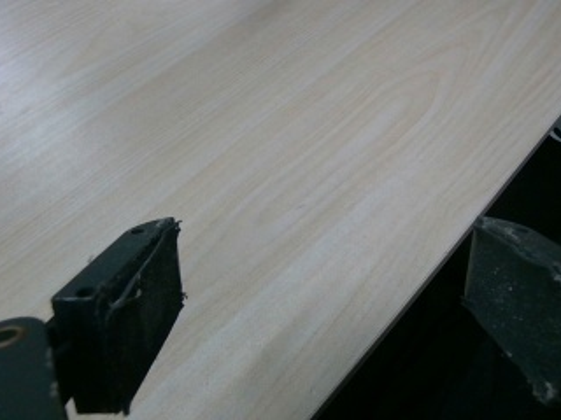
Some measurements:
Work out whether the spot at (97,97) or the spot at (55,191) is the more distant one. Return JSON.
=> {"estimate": "spot at (97,97)"}
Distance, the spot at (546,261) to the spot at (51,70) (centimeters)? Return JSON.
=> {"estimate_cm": 28.6}
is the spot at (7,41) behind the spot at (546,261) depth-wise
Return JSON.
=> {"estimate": true}
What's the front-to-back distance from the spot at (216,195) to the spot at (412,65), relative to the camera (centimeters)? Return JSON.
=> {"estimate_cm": 3.1}
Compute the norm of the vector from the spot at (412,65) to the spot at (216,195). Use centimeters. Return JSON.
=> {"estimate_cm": 13.1}
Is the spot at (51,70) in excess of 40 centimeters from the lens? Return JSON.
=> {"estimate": false}
